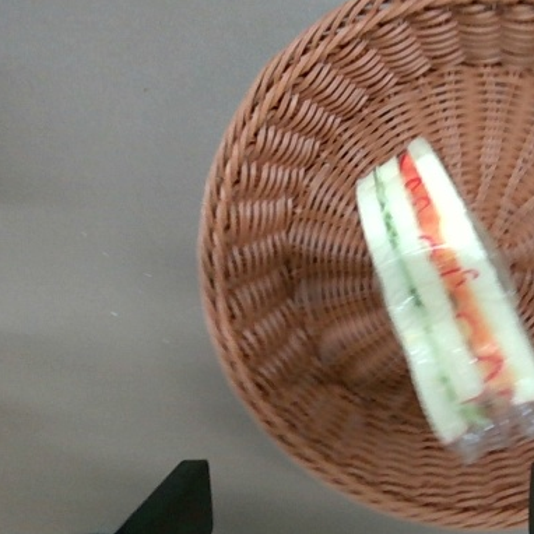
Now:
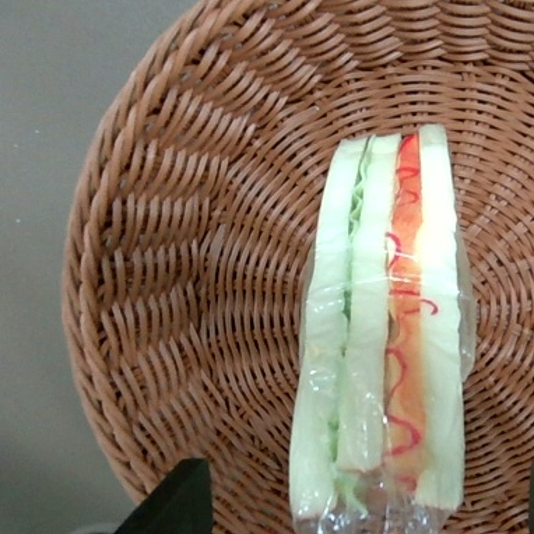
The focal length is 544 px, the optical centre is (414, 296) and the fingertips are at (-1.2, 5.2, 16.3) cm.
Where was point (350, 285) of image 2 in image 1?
[412, 284]
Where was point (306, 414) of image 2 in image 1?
[422, 379]
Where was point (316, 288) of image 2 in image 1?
[391, 295]
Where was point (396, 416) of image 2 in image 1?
[481, 355]
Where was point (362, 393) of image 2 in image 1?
[453, 350]
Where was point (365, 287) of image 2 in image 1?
[422, 280]
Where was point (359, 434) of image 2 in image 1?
[462, 376]
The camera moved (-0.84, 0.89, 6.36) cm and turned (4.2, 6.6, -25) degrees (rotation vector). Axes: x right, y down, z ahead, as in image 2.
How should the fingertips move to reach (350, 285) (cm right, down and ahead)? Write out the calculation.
Match in image 1: (412, 284)
Lens distortion: small
With the camera's turn undone = (412, 284) rotated by (-4.2, -6.6, 25) degrees = (348, 309)
Shift in y = 309 - 285 = 24 px
Pixels from centre = 309 - 296 = 13 px
Depth = (focal length * move down - pixels from centre * move ahead) / shift = (544 * 0.89 - 13 * 6.36) / 24 = (484.16 - 82.68) / 24 = 401.48 / 24 = 16.7 cm
Right of the camera = (x - centre x) * depth / focal length = (350 - 414) * 16.7 / 544 = -2.0 cm
Down from the camera = (y - centre y) * depth / focal length = (285 - 296) * 16.7 / 544 = -0.3 cm
Offset = (right, down, depth) - fingertips = (-2.0, -0.3, 16.7) - (-1.2, 5.2, 16.3) = (-0.8, -5.5, 0.4) cm
Between the fingers? no
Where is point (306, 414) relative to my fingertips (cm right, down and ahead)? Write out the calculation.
Match in image 1: (422, 379)
Lens distortion: small
With the camera's turn undone = (422, 379) rotated by (-4.2, -6.6, 25) degrees = (315, 402)
Shift in y = 402 - 414 = -12 px
Pixels from centre = 402 - 296 = 106 px
Depth = (focal length * move down - pixels from centre * move ahead) / shift = (544 * 0.89 - 106 * 6.36) / (-12) = (484.16 - 674.16) / (-12) = -190 / (-12) = 15.8 cm
Right of the camera = (x - centre x) * depth / focal length = (306 - 414) * 15.8 / 544 = -3.1 cm
Down from the camera = (y - centre y) * depth / focal length = (414 - 296) * 15.8 / 544 = 3.4 cm
Offset = (right, down, depth) - fingertips = (-3.1, 3.4, 15.8) - (-1.2, 5.2, 16.3) = (-1.9, -1.8, -0.5) cm
Between the fingers? no
